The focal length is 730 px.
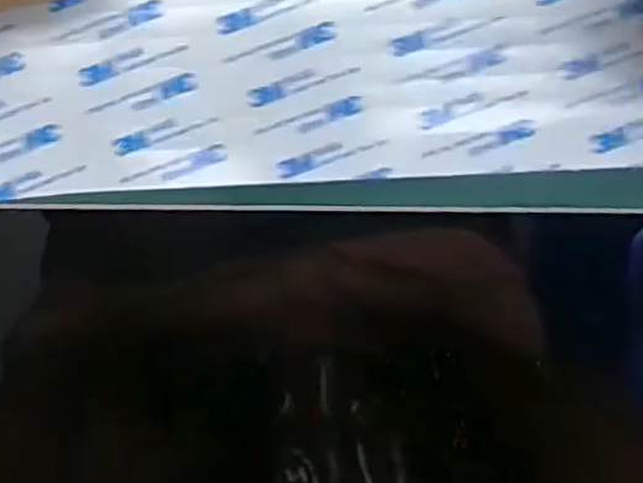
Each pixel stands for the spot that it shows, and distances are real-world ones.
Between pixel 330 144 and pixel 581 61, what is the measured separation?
0.293 ft

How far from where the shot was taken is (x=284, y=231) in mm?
391

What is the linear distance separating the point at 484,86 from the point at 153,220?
0.615 feet

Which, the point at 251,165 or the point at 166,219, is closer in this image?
the point at 251,165

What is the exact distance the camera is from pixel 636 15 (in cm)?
25.6

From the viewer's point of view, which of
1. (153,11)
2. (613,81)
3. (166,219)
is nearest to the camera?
(153,11)

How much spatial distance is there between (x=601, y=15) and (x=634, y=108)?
34 mm

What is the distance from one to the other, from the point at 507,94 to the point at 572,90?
22 millimetres

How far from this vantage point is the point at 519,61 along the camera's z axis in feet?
0.85

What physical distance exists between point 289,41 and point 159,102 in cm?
5.0

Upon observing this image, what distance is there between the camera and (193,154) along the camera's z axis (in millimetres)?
254

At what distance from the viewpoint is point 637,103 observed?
0.27m

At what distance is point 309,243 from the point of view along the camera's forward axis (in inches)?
15.46

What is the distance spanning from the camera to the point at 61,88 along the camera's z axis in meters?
0.24

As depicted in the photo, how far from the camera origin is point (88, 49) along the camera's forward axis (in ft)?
0.78

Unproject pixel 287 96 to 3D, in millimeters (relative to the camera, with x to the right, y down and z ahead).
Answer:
(-12, -51, 253)

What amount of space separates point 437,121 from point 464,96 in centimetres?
1.3

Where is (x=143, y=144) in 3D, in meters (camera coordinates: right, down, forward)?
(-0.063, -0.034, 0.253)

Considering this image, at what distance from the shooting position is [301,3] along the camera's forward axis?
24.4cm

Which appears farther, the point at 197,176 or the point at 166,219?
the point at 166,219

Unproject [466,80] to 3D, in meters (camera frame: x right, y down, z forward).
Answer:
(0.049, -0.056, 0.258)

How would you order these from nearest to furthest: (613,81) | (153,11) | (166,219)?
(153,11) < (613,81) < (166,219)
